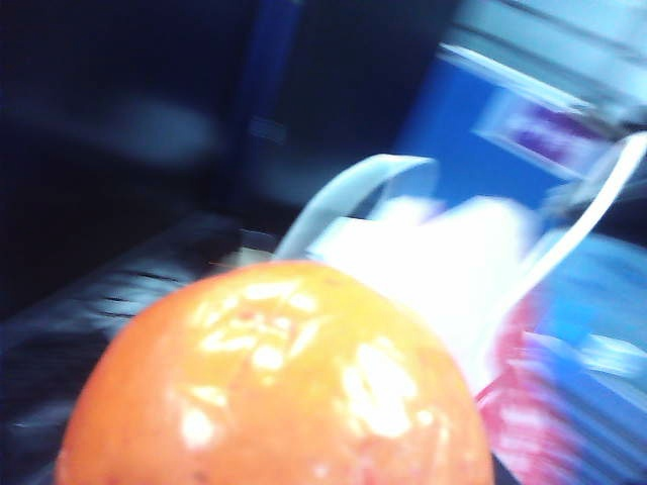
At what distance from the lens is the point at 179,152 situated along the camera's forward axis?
1.735ft

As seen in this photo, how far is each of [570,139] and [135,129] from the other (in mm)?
626

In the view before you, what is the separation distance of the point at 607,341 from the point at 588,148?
0.36 meters

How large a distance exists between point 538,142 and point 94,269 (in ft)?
2.19

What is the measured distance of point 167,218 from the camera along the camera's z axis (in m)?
0.58

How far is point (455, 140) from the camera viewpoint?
821 mm

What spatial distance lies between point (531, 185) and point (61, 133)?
0.68 m

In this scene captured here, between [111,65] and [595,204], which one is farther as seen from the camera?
[111,65]

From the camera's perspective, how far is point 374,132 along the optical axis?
2.382ft

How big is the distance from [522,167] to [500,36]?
228mm

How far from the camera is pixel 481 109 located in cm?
78.2

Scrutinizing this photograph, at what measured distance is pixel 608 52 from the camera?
71.5 cm

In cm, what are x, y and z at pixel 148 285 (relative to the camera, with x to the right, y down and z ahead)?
(-27.0, 6.1, 67.5)

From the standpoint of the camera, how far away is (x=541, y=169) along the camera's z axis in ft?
2.47

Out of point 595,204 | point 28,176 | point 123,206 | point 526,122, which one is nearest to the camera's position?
point 595,204

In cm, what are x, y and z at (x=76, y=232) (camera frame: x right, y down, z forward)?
(-24.7, -1.0, 44.5)

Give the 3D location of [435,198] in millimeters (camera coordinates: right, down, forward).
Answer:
(196, -86, 874)

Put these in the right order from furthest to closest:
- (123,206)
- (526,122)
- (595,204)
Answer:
(526,122) → (123,206) → (595,204)

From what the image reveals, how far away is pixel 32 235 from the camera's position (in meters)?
0.40

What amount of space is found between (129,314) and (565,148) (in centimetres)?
69.6

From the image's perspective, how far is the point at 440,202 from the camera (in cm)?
87.1

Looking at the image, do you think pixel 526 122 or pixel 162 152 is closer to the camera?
pixel 162 152

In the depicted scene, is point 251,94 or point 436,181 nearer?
point 251,94
